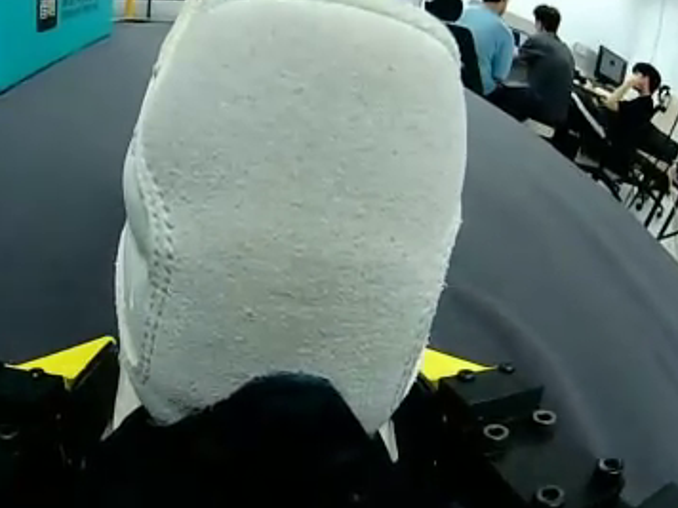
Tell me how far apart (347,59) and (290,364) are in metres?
0.049

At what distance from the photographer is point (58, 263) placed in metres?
0.144

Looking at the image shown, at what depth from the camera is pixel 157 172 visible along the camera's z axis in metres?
0.056

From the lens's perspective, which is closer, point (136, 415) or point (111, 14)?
point (136, 415)

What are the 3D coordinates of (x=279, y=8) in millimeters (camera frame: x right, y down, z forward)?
(-8, -36, 51)

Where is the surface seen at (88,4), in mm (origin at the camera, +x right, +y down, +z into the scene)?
(-358, -366, 424)

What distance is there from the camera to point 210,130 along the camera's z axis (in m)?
0.054

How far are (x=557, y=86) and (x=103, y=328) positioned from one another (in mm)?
3011

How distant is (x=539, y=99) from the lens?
241.1cm

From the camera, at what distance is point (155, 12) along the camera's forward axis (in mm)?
2489

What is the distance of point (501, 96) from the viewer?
2204 millimetres

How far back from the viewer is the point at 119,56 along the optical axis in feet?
1.413

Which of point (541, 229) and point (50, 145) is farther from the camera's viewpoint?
point (541, 229)

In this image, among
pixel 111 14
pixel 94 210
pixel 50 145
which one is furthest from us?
pixel 111 14

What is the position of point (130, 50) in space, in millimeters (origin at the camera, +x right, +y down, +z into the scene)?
(-295, -294, 471)

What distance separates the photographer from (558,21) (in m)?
2.190

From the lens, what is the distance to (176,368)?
0.065 m

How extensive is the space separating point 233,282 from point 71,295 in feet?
0.381

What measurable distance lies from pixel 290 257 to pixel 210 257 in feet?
0.040

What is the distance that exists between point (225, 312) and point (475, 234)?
0.217 meters

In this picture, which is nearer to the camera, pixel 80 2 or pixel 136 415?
pixel 136 415

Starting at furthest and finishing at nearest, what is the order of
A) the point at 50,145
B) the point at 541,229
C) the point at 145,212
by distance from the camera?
the point at 541,229 → the point at 50,145 → the point at 145,212

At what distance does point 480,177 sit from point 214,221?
0.314 m
